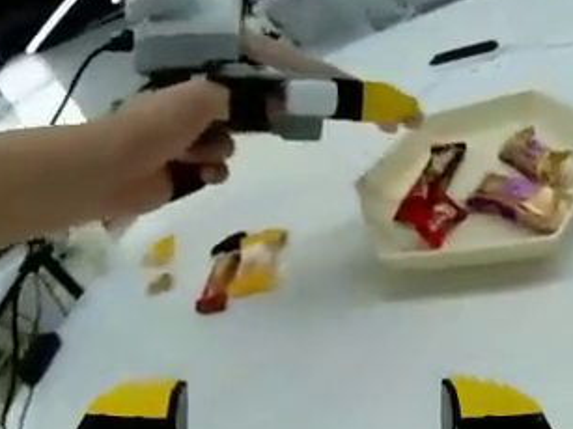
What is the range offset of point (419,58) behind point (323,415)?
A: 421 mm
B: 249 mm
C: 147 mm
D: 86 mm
A
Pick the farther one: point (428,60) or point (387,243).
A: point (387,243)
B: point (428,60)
B
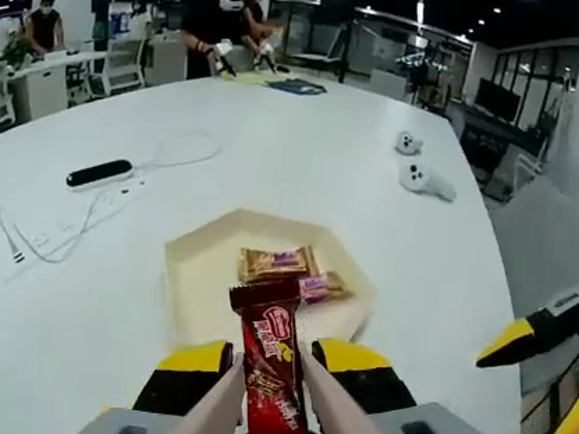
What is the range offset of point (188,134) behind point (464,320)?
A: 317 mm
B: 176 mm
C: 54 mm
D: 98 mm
A
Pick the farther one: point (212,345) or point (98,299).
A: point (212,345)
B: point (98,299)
B
